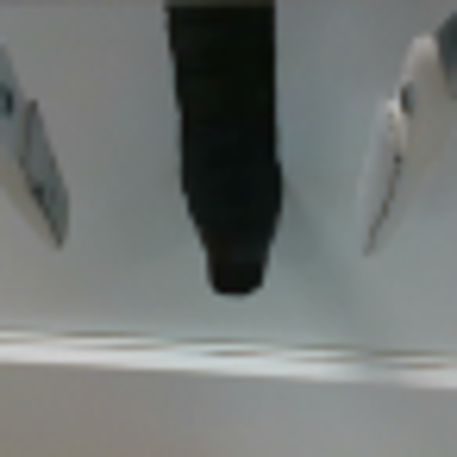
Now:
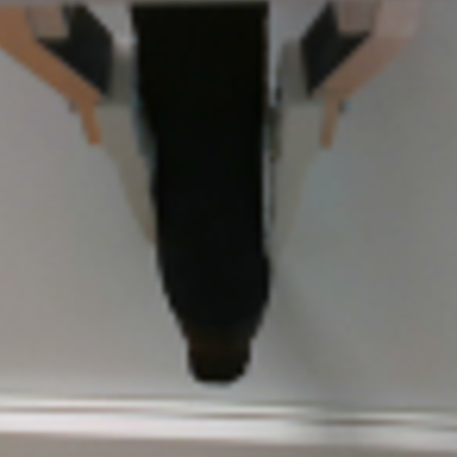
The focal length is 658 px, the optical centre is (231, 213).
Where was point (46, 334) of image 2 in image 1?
out of view
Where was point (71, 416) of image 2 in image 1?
out of view
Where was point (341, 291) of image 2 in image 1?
[15, 216]
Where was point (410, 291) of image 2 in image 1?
[71, 216]
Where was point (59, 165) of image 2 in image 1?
out of view
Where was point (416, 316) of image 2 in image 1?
[83, 240]
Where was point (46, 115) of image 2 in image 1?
out of view
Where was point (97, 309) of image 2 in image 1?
out of view
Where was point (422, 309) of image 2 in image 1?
[87, 234]
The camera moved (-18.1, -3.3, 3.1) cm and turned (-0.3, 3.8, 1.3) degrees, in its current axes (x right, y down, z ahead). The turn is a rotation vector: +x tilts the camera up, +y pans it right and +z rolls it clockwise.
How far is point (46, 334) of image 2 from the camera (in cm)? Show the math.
In image 1: out of view, so can't triangulate
Depth by eye ≈ 33.1 cm
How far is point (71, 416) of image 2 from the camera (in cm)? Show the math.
In image 1: out of view, so can't triangulate
Depth by eye ≈ 34.5 cm
